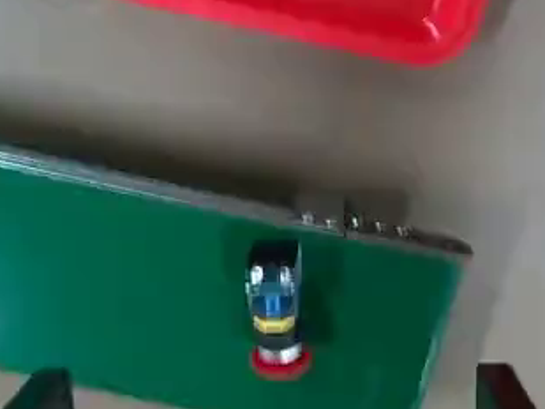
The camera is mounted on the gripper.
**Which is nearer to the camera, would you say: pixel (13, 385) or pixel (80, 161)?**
pixel (80, 161)

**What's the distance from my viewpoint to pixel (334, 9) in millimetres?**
440 mm

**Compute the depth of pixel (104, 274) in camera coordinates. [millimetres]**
461 mm

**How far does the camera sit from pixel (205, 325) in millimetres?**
467 mm

